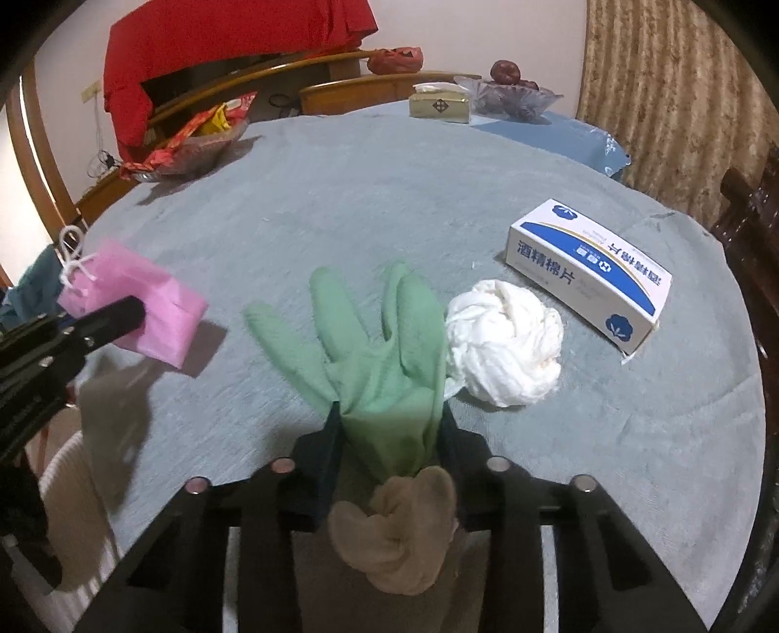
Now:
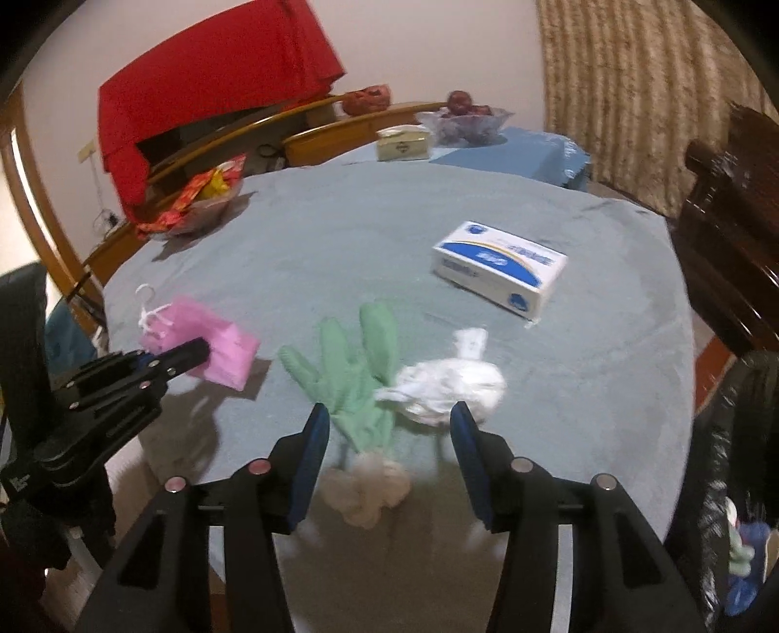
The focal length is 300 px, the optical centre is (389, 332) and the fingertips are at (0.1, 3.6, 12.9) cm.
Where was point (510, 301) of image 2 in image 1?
[608, 324]
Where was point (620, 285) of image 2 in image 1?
[699, 321]
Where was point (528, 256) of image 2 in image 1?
[632, 265]
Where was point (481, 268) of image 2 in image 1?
[579, 269]
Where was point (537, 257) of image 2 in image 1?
[642, 269]
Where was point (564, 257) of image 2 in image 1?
[669, 276]
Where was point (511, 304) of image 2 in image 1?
[608, 328]
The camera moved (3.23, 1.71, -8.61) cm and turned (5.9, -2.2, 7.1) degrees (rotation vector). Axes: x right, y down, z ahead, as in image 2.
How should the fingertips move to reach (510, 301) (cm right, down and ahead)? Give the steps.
Same point in image 1: (608, 324)
Lens distortion: too large to triangulate
Estimated depth ≈ 21.7 cm
Right of the camera ≈ 9.3 cm
Down from the camera ≈ -2.4 cm
Offset = (right, down, depth) − fingertips = (9.3, -2.4, 21.7) − (0.1, 3.6, 12.9) = (9.2, -6.0, 8.8) cm
If I closed now, would that point be between the fingertips? no
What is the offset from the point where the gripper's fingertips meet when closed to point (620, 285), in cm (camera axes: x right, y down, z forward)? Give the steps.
Same point in image 1: (699, 321)
Lens distortion: too large to triangulate
Estimated depth ≈ 21.7 cm
Right of the camera ≈ 21.6 cm
Down from the camera ≈ -4.4 cm
Offset = (right, down, depth) − fingertips = (21.6, -4.4, 21.7) − (0.1, 3.6, 12.9) = (21.5, -8.0, 8.8) cm
If I closed now, would that point be between the fingertips? no
